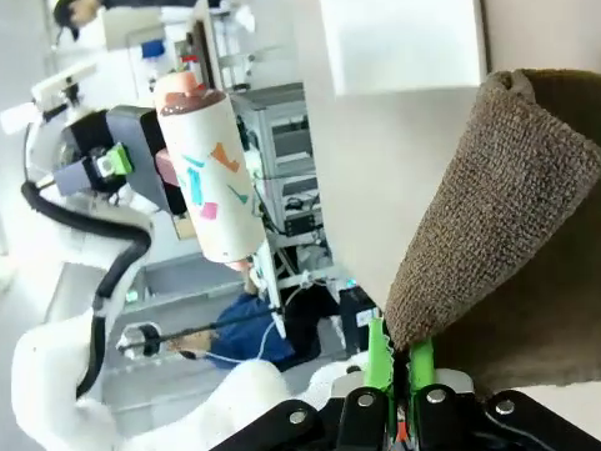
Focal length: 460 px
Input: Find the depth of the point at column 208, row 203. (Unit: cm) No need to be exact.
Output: 26 centimeters
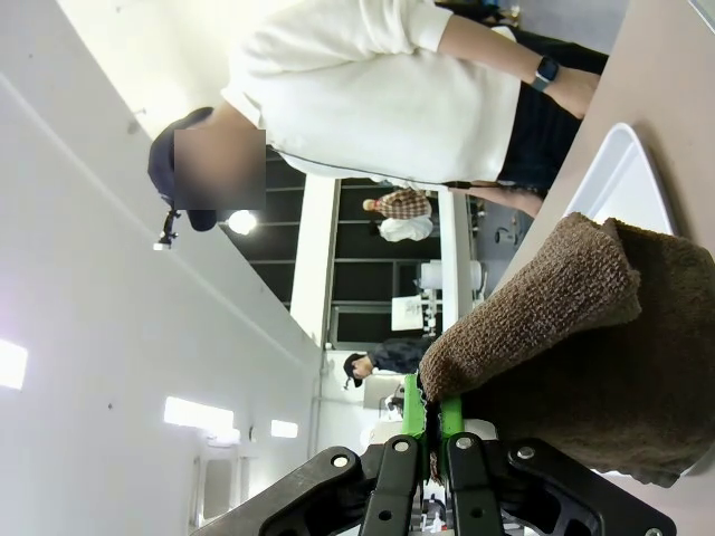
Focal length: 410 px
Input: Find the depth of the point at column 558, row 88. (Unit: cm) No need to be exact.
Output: 57 centimeters
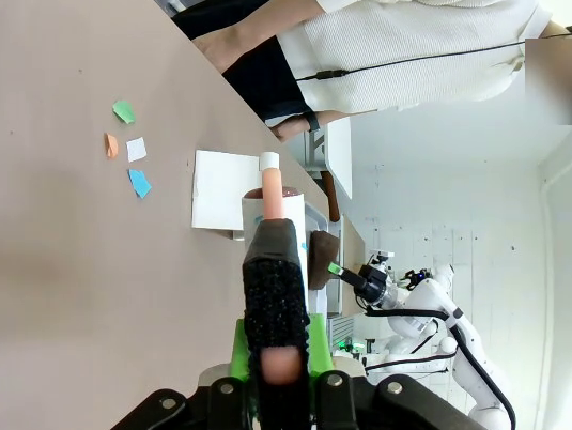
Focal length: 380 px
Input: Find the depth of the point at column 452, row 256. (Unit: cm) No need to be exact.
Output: 401 centimeters
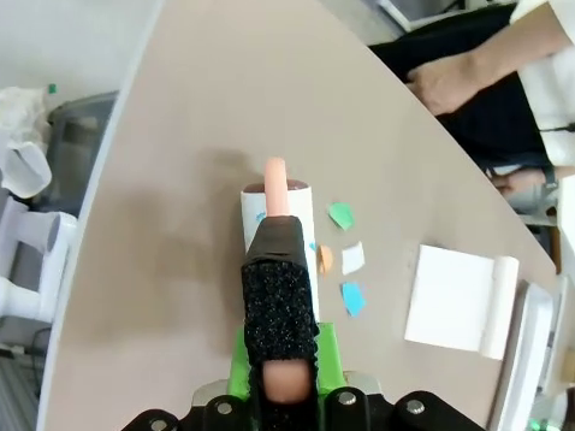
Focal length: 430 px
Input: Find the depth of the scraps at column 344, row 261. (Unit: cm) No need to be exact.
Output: 36 centimeters
